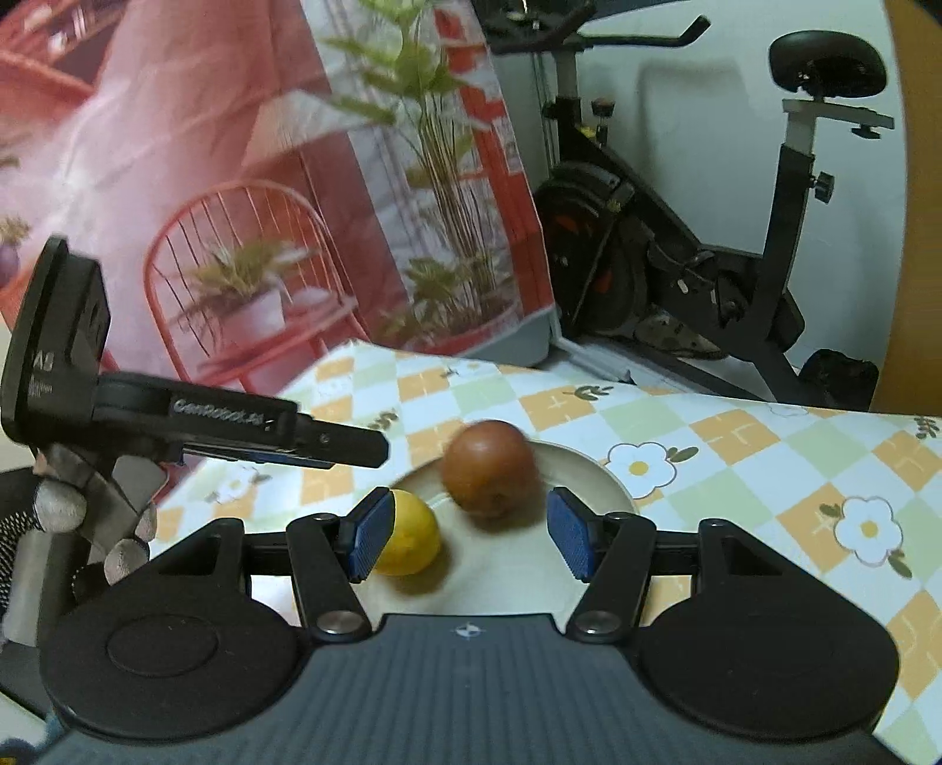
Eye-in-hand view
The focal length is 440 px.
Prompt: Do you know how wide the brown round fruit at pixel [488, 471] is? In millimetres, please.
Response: ~59 mm.

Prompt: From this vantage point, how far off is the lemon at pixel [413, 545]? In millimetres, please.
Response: ~245 mm.

